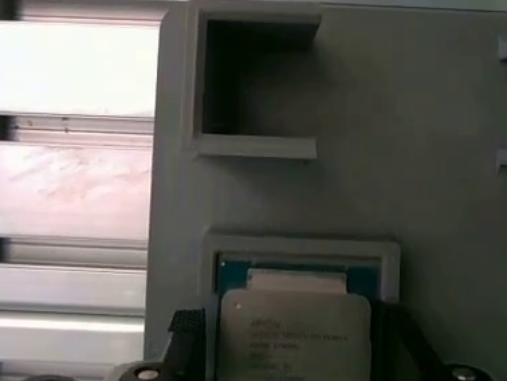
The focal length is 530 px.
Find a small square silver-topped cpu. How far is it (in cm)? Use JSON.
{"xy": [293, 349], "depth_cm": 14.9}
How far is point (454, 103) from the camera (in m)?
0.168
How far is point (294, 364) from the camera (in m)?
0.149
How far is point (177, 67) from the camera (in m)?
0.169
